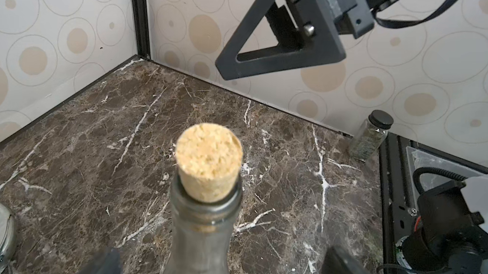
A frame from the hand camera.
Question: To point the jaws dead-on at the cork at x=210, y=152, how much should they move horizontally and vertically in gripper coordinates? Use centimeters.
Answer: 0.4 cm to the left / 4.2 cm up

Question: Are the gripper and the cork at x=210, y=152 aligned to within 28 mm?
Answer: Nope

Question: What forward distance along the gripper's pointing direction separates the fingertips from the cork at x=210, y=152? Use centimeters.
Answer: Approximately 0.6 cm

